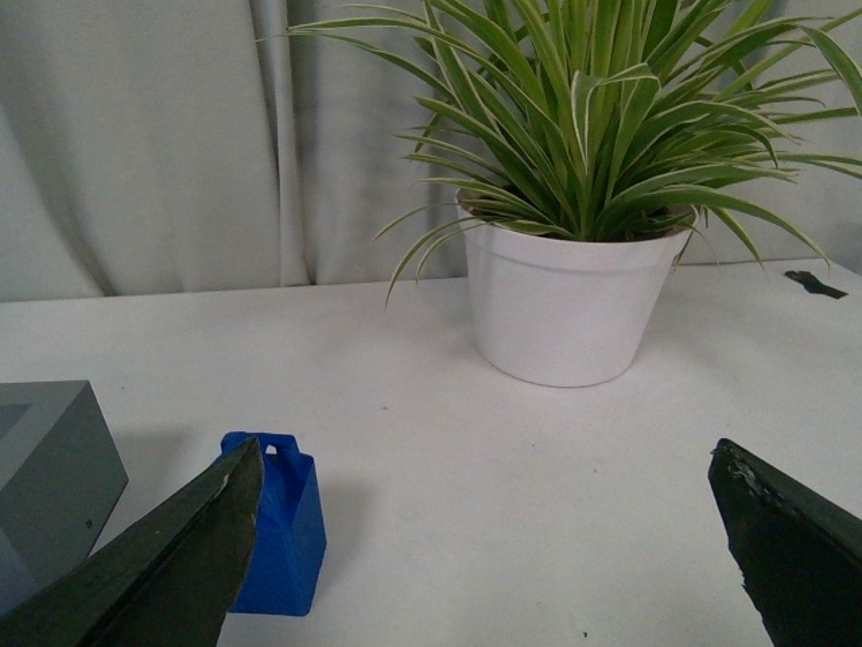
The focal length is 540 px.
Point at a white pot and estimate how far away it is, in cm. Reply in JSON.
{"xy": [566, 301], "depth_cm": 37.9}
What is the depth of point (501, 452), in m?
0.368
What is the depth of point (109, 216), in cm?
51.7
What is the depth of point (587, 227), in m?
0.389
